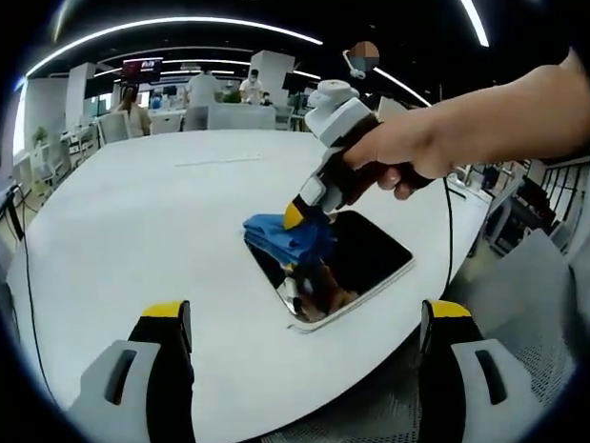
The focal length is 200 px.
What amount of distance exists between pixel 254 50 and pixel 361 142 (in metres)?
5.591

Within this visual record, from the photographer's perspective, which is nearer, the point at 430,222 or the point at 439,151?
the point at 439,151

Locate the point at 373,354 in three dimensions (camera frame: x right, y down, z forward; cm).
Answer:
(7.9, 13.8, 16.3)

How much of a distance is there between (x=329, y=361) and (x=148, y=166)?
0.702 meters

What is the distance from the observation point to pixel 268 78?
153.17 inches

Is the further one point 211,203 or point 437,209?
point 437,209

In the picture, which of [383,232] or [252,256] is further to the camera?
[383,232]

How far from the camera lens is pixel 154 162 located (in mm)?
549

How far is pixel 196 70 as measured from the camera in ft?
11.581

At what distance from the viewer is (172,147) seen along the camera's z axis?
0.726 metres

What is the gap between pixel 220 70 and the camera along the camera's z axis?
13.123 ft

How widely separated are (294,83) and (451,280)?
464.1cm

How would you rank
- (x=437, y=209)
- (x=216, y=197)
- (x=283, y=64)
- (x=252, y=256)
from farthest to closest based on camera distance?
(x=283, y=64)
(x=437, y=209)
(x=216, y=197)
(x=252, y=256)

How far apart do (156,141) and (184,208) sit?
0.820 metres

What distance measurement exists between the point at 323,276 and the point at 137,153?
88.5 cm

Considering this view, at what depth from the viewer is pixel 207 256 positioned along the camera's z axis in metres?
0.253

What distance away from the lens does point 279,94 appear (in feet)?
13.602

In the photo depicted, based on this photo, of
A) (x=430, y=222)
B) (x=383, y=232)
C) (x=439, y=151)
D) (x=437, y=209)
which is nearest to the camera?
(x=439, y=151)

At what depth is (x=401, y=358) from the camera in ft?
0.511

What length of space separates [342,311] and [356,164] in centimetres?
16.0

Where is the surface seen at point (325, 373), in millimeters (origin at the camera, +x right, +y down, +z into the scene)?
(26, 141, 145)

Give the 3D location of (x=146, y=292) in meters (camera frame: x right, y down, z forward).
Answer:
(-0.178, 0.085, 0.181)

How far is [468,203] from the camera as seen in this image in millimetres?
689
